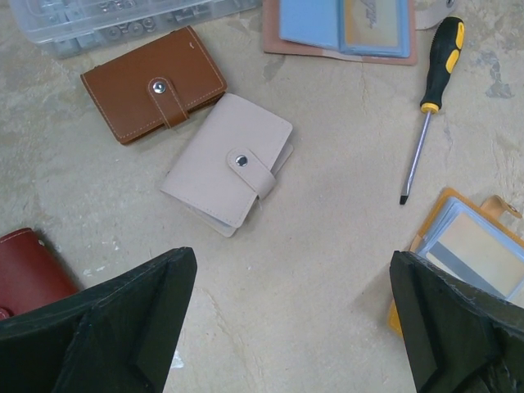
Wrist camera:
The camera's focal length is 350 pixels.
Question: Right or left: which way to slide the gripper toward the card holder at <234, 155>?
Answer: Left

Question: Right or left: which way to slide the gripper toward the screwdriver?
Answer: Right

Question: Would the gripper still be short of the card holder at <234, 155> after advancing 59mm in the direction it points?
Answer: Yes

Question: How far is the screwdriver from me, looking through this camera? Use millimeters. Roughly is fine.
Answer: 346mm

